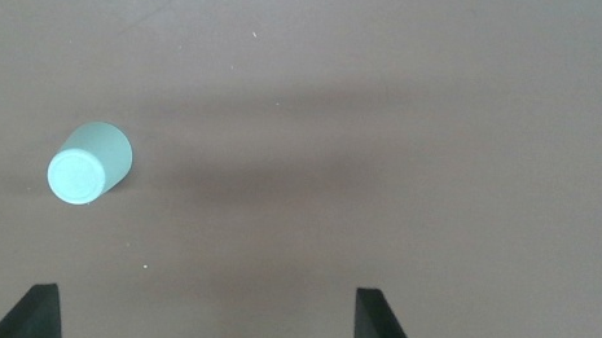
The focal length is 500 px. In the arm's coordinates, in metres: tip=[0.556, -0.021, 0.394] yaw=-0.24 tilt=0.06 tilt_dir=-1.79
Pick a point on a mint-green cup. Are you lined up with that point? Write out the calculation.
Mint-green cup: pixel (91, 167)
Going straight down, the gripper lands at: (231, 109)
Offset right in the picture ≈ -0.133 m
Offset up in the picture ≈ -0.040 m
Picture right, in the arm's axes = (cos(yaw), sin(yaw)) = (cos(-0.24), sin(-0.24)) = (0.971, -0.238)
Picture up, in the arm's axes = (-sin(yaw), cos(yaw)) = (0.238, 0.971)
Move = offset right * picture right + offset up * picture up = -0.133 * (0.971, -0.238) + (-0.040) * (0.238, 0.971) = (-0.139, -0.007) m
Goal = tip + move = (0.556, -0.021) + (-0.139, -0.007) = (0.417, -0.028) m
Distance to move = sqrt((-0.139)^2 + (-0.007)^2) = 0.139 m
Lined up (within 0.02 m)? 0.139 >= 0.02, so no
